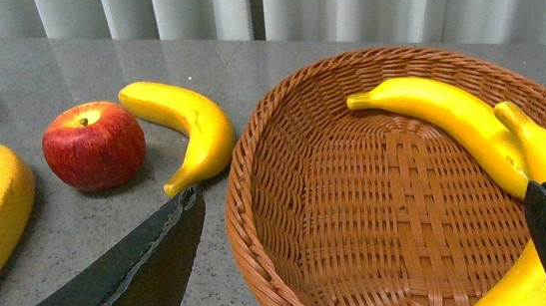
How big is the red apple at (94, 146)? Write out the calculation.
Real size: about 7.3 cm
Opposite edges: (83, 104), (105, 189)
Size in pixels = sqrt((105 - 83)^2 + (189 - 104)^2) = 88 px
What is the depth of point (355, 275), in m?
0.248
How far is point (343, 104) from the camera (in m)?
0.400
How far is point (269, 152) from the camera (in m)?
0.298
